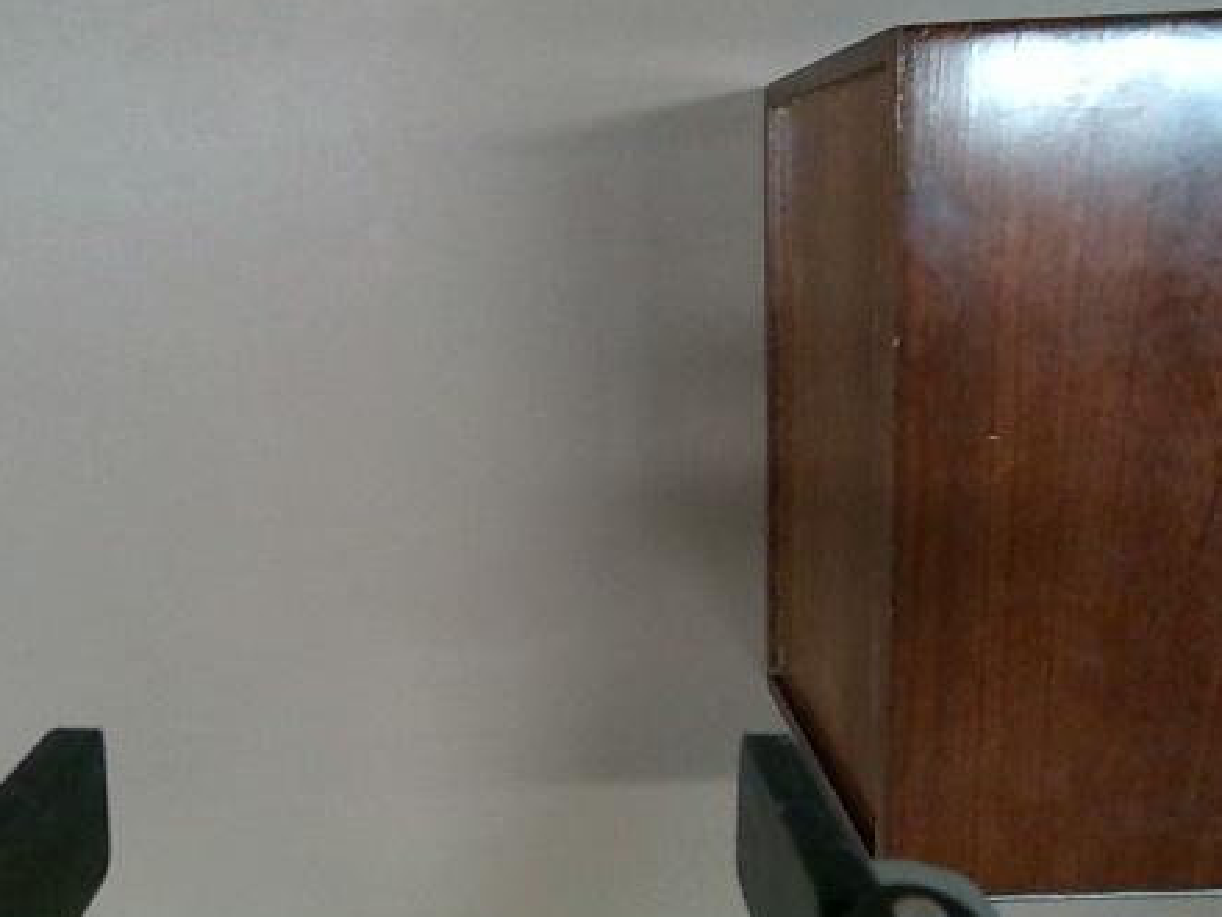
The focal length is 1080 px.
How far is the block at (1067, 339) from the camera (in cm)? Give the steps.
Real size ≈ 33.8 cm
Opposite edges: (1067, 20), (1067, 890)
Size in the image = 890 − 20 = 870 px
Depth = focal length × real size ÷ size in the image = 1080 × 33.8 ÷ 870 = 42.0 cm
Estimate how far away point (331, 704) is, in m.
0.651
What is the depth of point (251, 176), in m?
0.601
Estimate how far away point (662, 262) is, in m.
0.603
